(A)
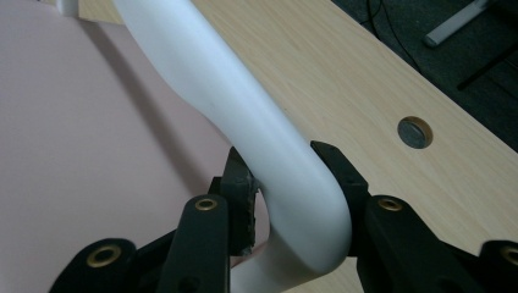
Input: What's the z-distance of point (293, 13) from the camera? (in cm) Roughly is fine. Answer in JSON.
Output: {"estimate_cm": 44}
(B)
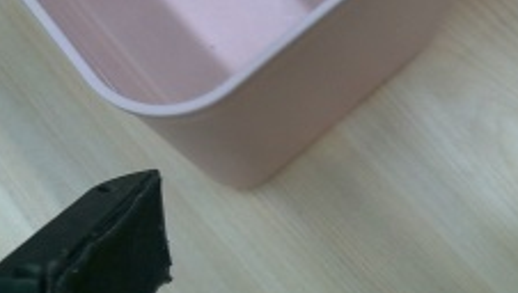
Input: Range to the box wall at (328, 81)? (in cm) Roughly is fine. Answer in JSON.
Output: {"estimate_cm": 18}
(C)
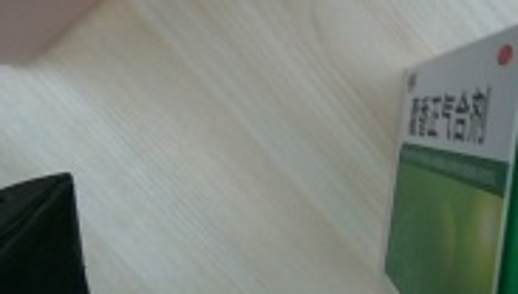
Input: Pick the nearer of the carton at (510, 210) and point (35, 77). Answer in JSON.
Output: {"estimate": "carton at (510, 210)"}
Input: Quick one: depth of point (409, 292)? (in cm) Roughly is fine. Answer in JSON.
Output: {"estimate_cm": 22}
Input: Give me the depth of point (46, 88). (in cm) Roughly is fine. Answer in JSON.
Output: {"estimate_cm": 28}
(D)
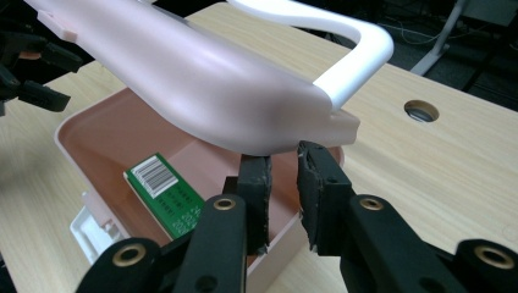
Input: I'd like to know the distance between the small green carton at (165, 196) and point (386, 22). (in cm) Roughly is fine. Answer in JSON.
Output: {"estimate_cm": 205}
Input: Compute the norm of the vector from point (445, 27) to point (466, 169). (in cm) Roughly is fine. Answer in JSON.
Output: {"estimate_cm": 142}
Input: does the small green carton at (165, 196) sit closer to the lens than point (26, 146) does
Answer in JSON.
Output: {"estimate": true}
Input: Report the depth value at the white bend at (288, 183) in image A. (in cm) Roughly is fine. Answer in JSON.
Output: {"estimate_cm": 8}
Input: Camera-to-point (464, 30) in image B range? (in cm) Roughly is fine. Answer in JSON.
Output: {"estimate_cm": 26}
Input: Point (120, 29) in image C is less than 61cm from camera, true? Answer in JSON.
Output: {"estimate": true}
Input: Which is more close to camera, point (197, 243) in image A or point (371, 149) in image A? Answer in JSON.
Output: {"estimate": "point (197, 243) in image A"}
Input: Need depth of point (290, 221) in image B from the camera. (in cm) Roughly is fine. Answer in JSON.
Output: {"estimate_cm": 25}
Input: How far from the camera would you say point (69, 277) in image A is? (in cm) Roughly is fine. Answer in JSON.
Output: {"estimate_cm": 5}
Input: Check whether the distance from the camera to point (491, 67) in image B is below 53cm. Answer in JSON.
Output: {"estimate": true}
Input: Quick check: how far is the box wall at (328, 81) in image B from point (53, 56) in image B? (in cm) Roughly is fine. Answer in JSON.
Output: {"estimate_cm": 17}
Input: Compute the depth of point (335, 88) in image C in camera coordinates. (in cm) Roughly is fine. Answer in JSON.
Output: {"estimate_cm": 27}
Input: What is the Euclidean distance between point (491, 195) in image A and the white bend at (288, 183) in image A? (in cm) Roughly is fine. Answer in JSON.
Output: {"estimate_cm": 39}
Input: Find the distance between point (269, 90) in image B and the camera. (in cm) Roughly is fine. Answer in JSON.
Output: {"estimate_cm": 15}
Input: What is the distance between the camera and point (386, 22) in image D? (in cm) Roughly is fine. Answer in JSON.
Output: {"estimate_cm": 178}
